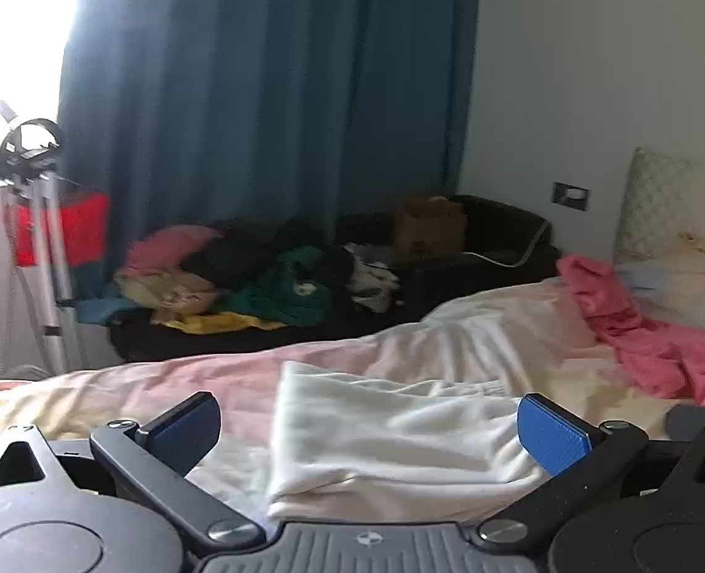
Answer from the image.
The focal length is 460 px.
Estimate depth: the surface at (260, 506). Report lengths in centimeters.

49.5 cm or so.

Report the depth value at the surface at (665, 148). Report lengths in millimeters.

Depth: 1269 mm.

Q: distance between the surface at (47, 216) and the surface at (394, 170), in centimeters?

Roughly 141.5 cm.

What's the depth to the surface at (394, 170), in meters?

Looks like 1.993 m.

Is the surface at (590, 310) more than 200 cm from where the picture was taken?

no

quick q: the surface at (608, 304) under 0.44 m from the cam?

no

